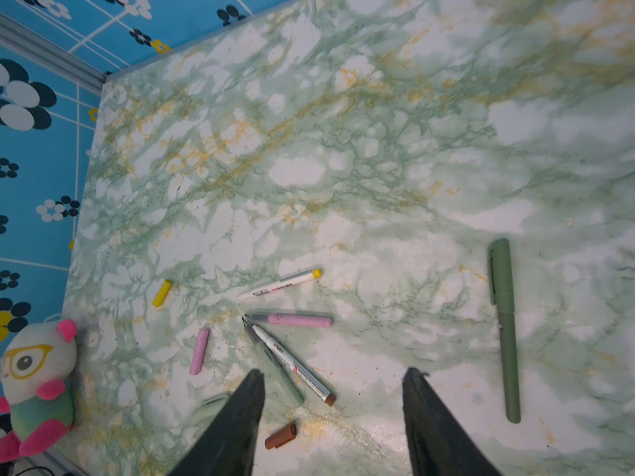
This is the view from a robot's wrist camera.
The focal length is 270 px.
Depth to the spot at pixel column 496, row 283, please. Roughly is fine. approx. 0.22 m
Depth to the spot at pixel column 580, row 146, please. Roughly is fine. approx. 0.22 m
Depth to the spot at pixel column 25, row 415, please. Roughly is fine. approx. 0.44 m
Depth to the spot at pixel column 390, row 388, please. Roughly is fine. approx. 0.26 m
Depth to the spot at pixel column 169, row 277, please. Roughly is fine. approx. 0.42 m
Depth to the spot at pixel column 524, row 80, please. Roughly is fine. approx. 0.24 m
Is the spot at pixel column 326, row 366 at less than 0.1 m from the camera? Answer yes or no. no
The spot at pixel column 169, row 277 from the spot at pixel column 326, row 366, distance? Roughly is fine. approx. 0.29 m
